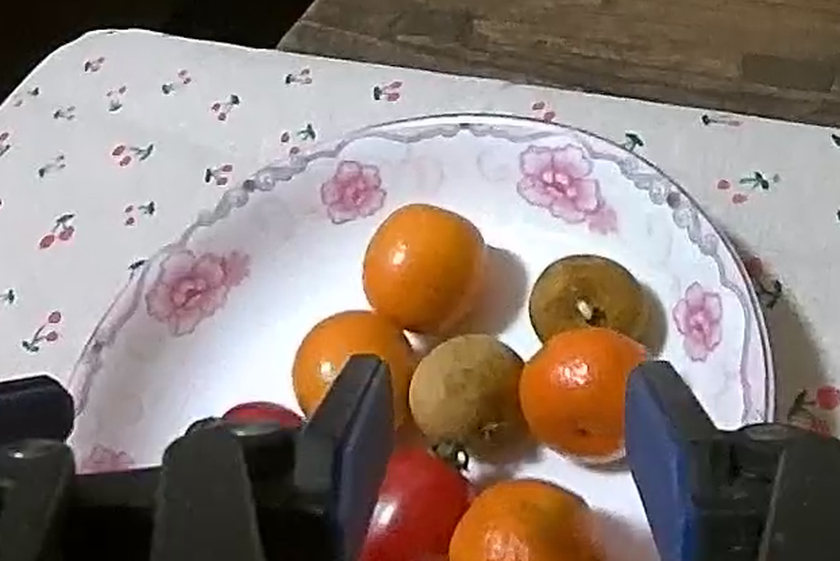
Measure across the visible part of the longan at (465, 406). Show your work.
True size ≈ 2.8 cm
Opposite edges: (464, 448), (467, 334)
Size in the image = √((467 − 464)² + (448 − 334)²) = 114 px
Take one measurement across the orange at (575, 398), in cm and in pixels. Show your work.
True size ≈ 3.0 cm
Opposite edges: (562, 454), (594, 328)
Size in the image = √((594 − 562)² + (454 − 328)²) = 130 px
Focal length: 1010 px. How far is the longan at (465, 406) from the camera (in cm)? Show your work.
Distance = focal length × true size ÷ size in the image = 1010 × 2.8 ÷ 114 = 24.8 cm
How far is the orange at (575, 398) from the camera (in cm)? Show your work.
Distance = focal length × true size ÷ size in the image = 1010 × 3.0 ÷ 130 = 23.3 cm
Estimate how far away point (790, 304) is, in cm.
25.7
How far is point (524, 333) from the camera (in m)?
0.265
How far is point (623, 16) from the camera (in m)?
0.377
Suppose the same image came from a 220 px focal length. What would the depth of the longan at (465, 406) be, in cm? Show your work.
Distance = focal length × true size ÷ size in the image = 220 × 2.8 ÷ 114 = 5.4 cm
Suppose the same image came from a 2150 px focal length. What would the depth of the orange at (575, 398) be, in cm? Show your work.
Distance = focal length × true size ÷ size in the image = 2150 × 3.0 ÷ 130 = 49.6 cm
